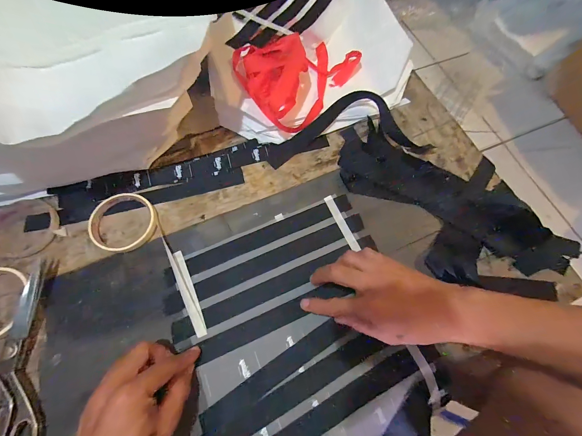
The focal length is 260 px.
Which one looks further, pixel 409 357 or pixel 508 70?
pixel 508 70

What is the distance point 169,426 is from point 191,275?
164mm

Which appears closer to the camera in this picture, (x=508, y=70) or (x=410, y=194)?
(x=410, y=194)

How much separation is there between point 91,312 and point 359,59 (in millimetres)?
555

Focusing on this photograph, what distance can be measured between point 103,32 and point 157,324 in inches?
14.42

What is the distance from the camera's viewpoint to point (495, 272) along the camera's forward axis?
35.7 centimetres

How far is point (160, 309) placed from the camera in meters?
0.341

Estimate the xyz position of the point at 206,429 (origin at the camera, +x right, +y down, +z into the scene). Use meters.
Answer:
(-0.094, 0.236, 0.292)

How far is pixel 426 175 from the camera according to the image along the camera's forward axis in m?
0.397

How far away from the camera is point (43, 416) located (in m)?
0.288

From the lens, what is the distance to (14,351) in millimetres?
302

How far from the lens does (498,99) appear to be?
103.2cm

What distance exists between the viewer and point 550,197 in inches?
31.90

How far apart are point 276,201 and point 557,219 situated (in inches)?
37.11

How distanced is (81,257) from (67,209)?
0.081 m

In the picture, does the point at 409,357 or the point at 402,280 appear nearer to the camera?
the point at 402,280

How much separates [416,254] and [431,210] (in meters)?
0.075

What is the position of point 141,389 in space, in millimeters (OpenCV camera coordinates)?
(-140, 160, 244)

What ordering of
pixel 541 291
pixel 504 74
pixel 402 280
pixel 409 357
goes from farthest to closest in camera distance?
pixel 504 74 > pixel 541 291 > pixel 409 357 > pixel 402 280

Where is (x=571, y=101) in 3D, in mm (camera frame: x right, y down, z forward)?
(950, -396, 885)

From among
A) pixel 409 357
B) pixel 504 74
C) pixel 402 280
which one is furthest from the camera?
pixel 504 74

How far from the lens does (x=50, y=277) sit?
1.123 feet

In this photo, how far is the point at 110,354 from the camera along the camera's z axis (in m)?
0.319
